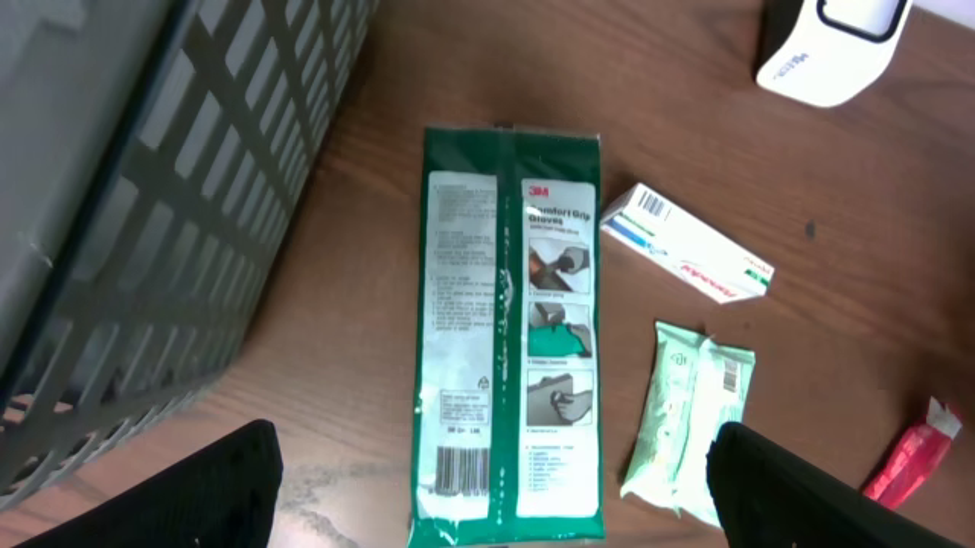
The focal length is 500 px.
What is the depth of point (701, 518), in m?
0.362
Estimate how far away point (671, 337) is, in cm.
37.9
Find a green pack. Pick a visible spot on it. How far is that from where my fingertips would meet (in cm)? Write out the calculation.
Where the fingertips would meet: at (485, 450), depth ≈ 9.5 cm
Green pack: at (511, 335), depth ≈ 35.1 cm
Forward = object depth − fingertip depth = 35.1 − 9.5 = 25.6 cm
Right of the fingertips ≈ 1.5 cm
Down from the fingertips ≈ 0.9 cm
Straight-line distance = √(forward² + right² + down²) = √(25.6² + 1.5² + 0.9²) = 25.7 cm
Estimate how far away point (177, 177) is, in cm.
14.6
